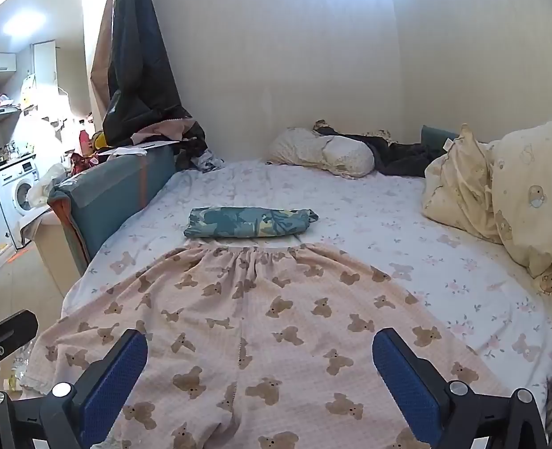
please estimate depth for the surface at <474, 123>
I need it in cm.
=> Around 100.8cm.
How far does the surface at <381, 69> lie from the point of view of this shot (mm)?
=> It's roughly 1477mm from the lens.
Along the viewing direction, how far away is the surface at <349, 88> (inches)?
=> I'd estimate 60.2in.
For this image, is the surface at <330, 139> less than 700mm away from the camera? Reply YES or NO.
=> NO
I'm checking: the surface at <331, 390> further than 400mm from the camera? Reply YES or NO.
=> NO
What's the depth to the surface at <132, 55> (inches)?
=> I'd estimate 36.0in.
